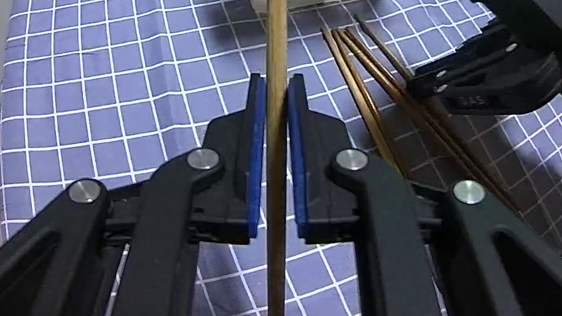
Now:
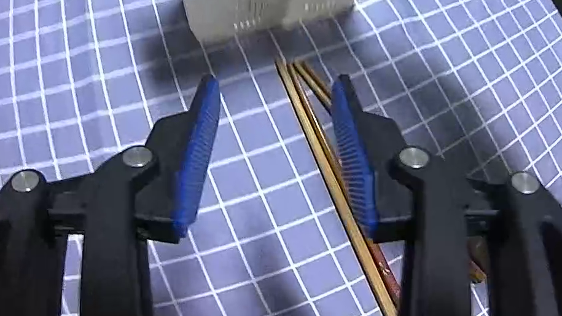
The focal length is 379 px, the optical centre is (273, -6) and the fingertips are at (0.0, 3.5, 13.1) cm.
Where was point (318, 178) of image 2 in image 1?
[360, 123]
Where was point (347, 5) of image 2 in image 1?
out of view
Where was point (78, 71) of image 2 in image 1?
[145, 32]
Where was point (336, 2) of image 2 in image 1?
out of view
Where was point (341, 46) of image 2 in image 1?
[374, 21]
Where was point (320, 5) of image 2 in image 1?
out of view
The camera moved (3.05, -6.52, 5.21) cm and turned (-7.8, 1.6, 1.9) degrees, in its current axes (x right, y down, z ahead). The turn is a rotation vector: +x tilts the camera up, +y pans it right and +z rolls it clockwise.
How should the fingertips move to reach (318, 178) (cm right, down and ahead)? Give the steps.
Same point in image 1: (360, 123)
Lens distortion: too large to triangulate
Depth ≈ 23.0 cm
Right of the camera ≈ 3.0 cm
Down from the camera ≈ 12.3 cm
From the fingertips = (right, down, depth) − fingertips = (3.0, 12.3, 23.0) − (0.0, 3.5, 13.1) = (3.0, 8.8, 9.9) cm
Would closing now pinch that exact spot? no
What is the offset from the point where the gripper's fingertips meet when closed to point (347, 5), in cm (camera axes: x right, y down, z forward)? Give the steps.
Same point in image 1: out of view, so can't triangulate
Depth ≈ 30.0 cm
Right of the camera = (x − centre x) × depth ÷ focal length = (347 − 273) × 30.0 ÷ 379 = 5.9 cm
Down from the camera = (y − centre y) × depth ÷ focal length = (5 − (-6)) × 30.0 ÷ 379 = 0.9 cm
From the fingertips = (right, down, depth) − fingertips = (5.9, 0.9, 30.0) − (0.0, 3.5, 13.1) = (5.9, -2.6, 16.9) cm
Would closing now pinch that exact spot? no
